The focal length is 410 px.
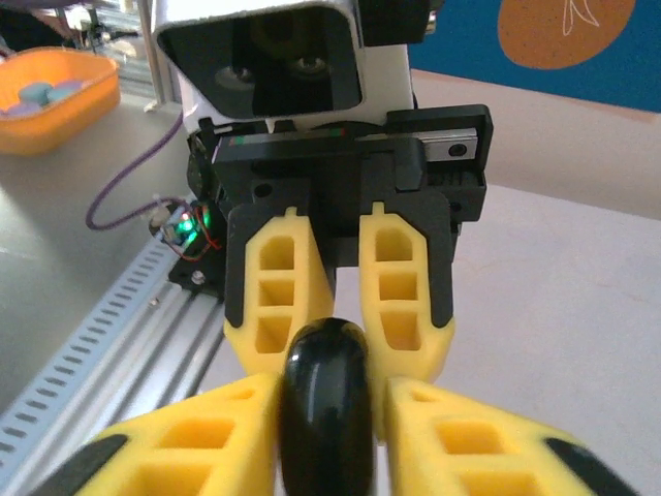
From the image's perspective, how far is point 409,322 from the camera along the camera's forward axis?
112 millimetres

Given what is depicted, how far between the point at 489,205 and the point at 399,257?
1.709 feet

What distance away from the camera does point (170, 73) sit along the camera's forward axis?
700 millimetres

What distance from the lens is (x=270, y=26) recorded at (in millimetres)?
78

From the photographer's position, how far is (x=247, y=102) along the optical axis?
104mm

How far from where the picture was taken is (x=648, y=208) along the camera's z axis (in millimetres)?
683

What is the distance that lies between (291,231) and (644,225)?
672 mm

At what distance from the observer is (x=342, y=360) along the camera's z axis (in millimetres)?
83

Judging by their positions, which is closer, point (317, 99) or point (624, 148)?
point (317, 99)

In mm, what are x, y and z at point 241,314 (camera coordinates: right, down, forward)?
(-26, 19, 119)

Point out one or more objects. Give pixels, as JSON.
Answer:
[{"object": "orange bowl", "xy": [57, 94]}]

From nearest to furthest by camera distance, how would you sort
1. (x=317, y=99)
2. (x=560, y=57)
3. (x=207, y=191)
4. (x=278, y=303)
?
(x=317, y=99) → (x=278, y=303) → (x=207, y=191) → (x=560, y=57)

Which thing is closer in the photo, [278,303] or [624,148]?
[278,303]

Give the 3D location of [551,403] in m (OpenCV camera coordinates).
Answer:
(0.206, 0.144, 0.373)

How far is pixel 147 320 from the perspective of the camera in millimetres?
396

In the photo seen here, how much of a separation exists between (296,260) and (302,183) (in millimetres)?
27

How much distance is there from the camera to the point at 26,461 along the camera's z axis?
0.980 ft

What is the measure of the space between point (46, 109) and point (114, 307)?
1.087 feet
